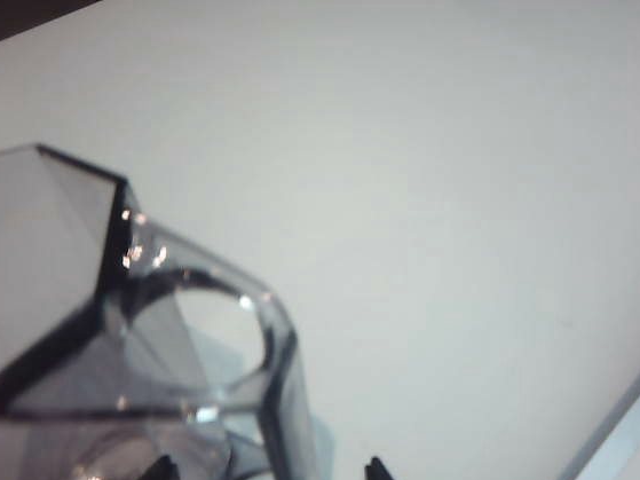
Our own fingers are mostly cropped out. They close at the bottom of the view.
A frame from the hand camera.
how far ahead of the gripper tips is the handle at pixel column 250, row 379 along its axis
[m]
Looks like 0.079 meters.
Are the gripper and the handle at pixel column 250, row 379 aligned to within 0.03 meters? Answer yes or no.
No.
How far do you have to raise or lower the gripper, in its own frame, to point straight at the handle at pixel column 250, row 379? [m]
Move the gripper 0.051 meters down.
